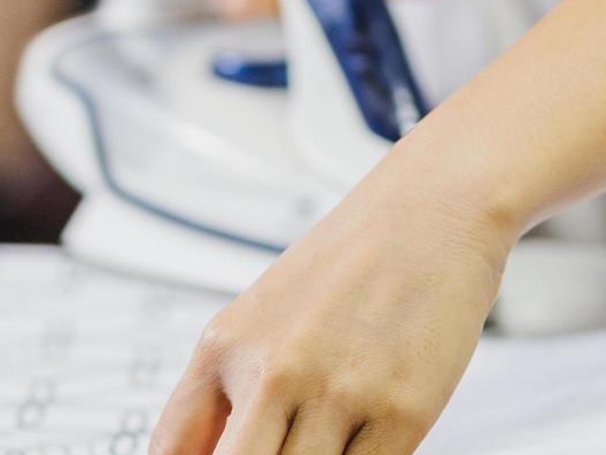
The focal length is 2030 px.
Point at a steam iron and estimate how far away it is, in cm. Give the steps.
Pixel: (218, 105)
Edges: (74, 186), (385, 7)
Apparent size = √((385 − 74)² + (186 − 7)²) = 359 px
Actual size ≈ 16.5 cm
Depth = focal length × actual size ÷ apparent size = 2030 × 16.5 ÷ 359 = 93.3 cm
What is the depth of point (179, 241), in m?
0.926
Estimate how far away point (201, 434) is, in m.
0.639
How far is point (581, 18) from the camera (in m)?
0.683
